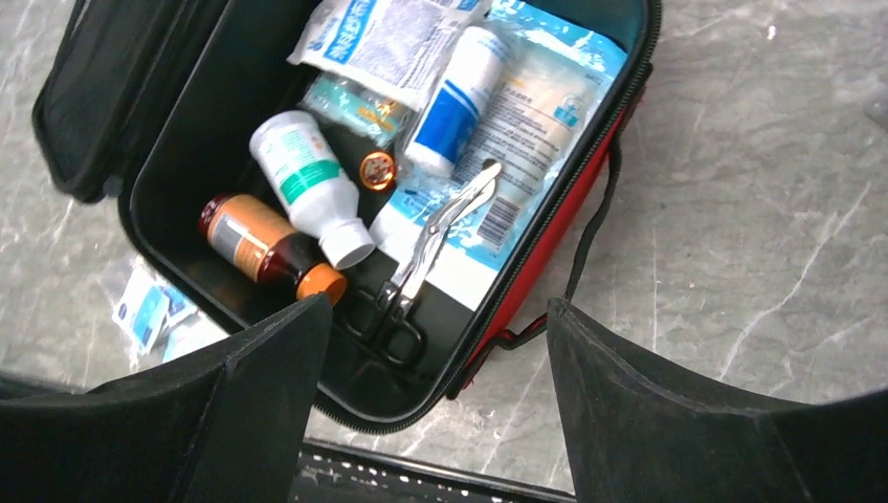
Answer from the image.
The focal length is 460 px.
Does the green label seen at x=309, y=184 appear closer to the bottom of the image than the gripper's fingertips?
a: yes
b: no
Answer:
b
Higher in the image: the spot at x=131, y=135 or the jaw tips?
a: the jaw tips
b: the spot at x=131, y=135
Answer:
b
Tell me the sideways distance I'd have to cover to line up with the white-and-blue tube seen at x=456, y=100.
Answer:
Right by 0.7 cm
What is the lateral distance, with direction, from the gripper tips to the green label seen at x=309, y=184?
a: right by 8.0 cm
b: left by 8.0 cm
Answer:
b
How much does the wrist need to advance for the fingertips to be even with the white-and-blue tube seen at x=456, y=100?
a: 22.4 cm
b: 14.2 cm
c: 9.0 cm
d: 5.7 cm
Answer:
b
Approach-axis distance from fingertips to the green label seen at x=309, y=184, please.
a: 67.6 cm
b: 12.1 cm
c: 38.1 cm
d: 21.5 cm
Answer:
b
